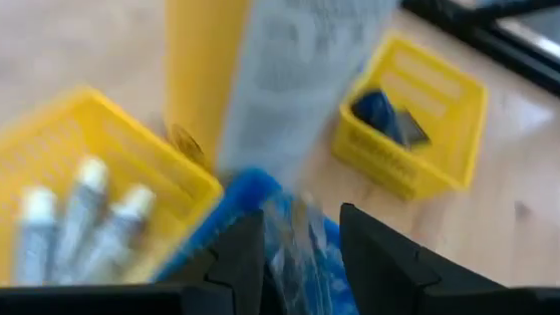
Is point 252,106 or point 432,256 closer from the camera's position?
point 432,256

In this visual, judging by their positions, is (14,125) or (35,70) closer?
(14,125)

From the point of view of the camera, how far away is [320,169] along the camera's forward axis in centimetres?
28.9

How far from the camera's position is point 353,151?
0.279 metres

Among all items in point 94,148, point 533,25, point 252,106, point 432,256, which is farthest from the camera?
point 533,25

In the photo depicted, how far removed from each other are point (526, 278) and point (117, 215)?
335mm

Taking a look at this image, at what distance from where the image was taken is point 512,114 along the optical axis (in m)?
0.424

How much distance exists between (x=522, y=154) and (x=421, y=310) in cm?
41.3

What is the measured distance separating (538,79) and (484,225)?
0.999 ft

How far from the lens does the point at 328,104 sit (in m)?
0.171

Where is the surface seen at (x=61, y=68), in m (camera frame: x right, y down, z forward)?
(-0.187, -0.076, 0.270)

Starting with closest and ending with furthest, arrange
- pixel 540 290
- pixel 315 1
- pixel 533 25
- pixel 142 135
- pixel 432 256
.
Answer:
1. pixel 540 290
2. pixel 432 256
3. pixel 315 1
4. pixel 142 135
5. pixel 533 25

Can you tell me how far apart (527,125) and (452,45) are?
15.2 centimetres

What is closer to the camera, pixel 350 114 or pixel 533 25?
pixel 350 114

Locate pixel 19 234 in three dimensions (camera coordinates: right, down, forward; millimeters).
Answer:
(-143, 42, 172)

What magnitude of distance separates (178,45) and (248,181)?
0.279 ft

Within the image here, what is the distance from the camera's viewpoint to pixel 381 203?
11.33 inches

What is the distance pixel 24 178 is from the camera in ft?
0.606

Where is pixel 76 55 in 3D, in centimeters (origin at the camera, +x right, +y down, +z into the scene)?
(-18.1, -9.1, 28.2)

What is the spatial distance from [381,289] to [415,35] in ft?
1.564

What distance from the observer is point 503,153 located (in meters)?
0.374

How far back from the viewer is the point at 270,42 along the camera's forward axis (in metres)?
0.122

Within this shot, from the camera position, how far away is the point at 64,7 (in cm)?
31.0
